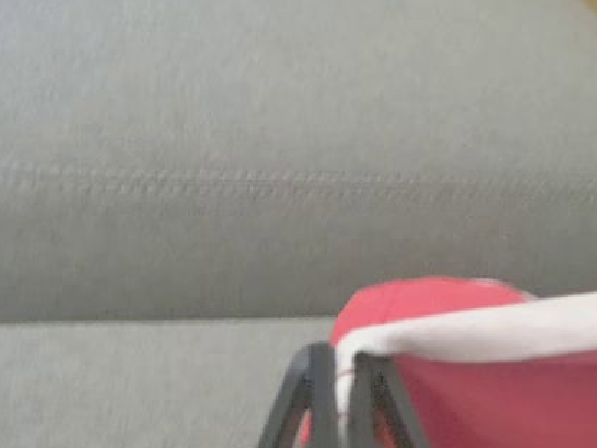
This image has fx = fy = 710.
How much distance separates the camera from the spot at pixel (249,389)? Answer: 22.1 cm
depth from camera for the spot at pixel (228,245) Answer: 37.7 cm
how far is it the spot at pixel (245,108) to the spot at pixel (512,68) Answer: 19.3 cm
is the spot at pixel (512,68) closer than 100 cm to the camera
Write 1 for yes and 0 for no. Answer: 1
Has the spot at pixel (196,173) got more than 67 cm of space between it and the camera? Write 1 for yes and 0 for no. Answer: 0
